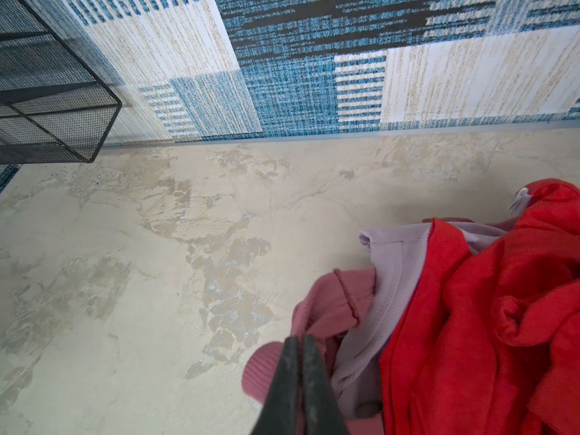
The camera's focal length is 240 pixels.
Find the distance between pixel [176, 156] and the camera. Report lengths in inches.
18.5
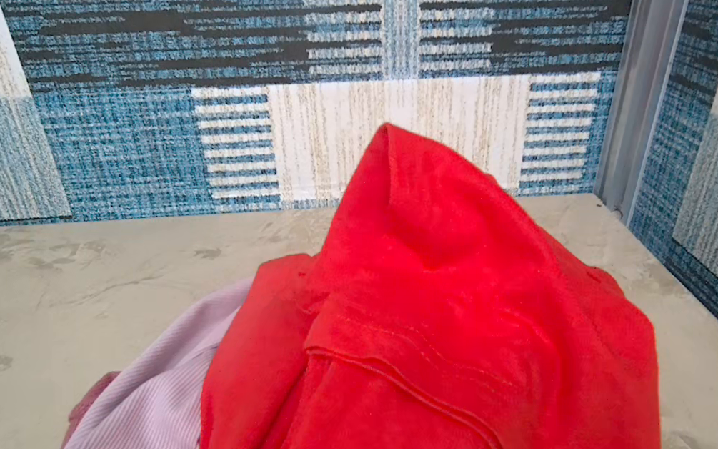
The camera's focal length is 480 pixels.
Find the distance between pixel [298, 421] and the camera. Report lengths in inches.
5.2
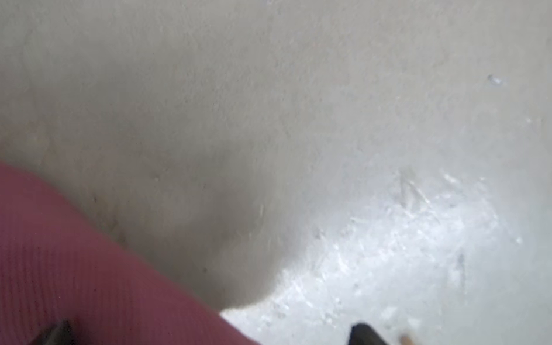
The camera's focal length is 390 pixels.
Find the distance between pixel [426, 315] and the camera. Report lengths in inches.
6.1
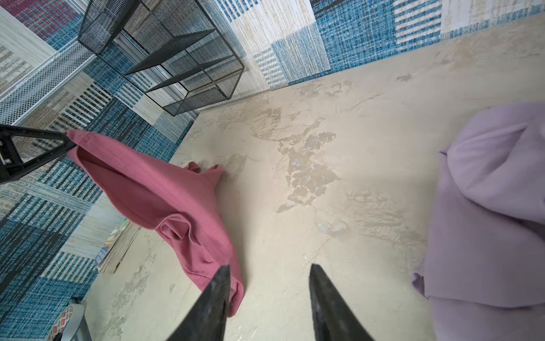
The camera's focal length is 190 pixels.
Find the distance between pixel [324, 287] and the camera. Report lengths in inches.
3.0
